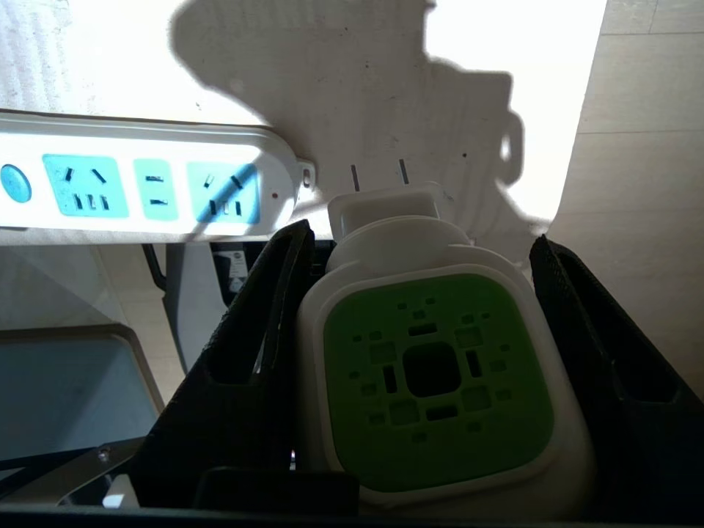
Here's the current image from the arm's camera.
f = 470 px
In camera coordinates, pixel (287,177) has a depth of 25.8 cm.
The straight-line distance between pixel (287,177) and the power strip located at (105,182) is 9.9 cm.
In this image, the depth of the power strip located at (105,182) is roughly 26.5 cm.
